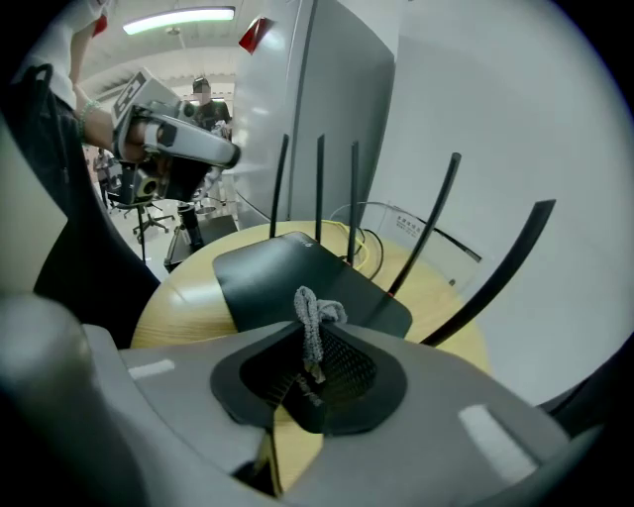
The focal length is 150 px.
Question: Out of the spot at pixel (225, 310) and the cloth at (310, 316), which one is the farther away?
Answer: The spot at pixel (225, 310), by depth.

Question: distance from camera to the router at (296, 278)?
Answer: The depth is 19.1cm.

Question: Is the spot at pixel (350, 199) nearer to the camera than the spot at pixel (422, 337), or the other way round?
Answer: The spot at pixel (422, 337) is the nearer one.

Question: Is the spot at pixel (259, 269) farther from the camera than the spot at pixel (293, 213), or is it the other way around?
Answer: The spot at pixel (293, 213) is further away.

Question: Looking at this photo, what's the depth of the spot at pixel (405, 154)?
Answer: Its depth is about 34.8cm.

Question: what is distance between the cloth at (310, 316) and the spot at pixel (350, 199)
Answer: Around 65.6cm.

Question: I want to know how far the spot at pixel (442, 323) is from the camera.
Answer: 19.5cm or so.

